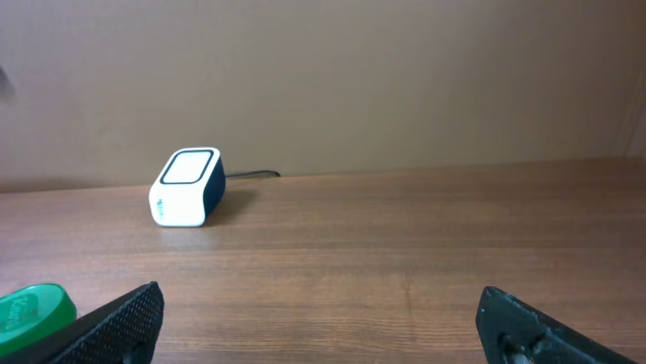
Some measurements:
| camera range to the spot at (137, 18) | 538 mm |
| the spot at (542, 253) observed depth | 380 mm |
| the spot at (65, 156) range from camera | 664 mm |
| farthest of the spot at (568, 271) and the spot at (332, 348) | The spot at (568, 271) |
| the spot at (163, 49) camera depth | 558 mm |
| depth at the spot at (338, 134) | 610 mm |
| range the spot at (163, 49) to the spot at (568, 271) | 661 mm |
